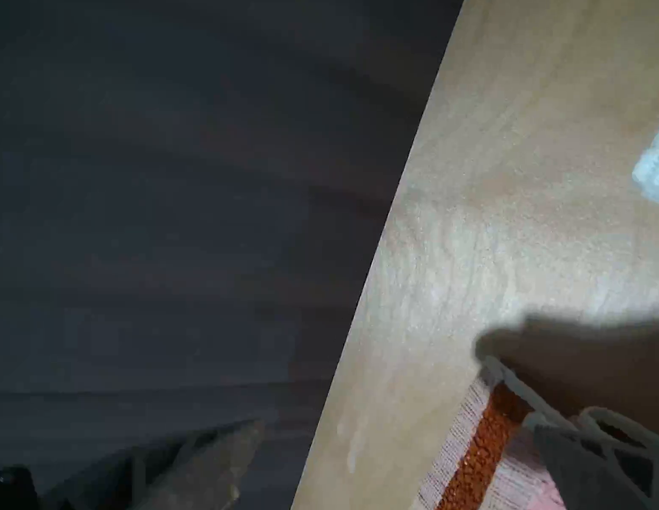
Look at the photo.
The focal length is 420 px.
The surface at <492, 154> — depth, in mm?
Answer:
I'd say 190 mm.
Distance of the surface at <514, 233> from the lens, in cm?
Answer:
Looks like 17.4 cm.
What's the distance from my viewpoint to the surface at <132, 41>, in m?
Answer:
0.595 m or so.
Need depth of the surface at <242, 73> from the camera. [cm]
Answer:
68.4 cm or so.
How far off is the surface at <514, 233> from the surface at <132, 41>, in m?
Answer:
About 0.627 m, straight-line.
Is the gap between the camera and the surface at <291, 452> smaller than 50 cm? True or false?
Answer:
False.
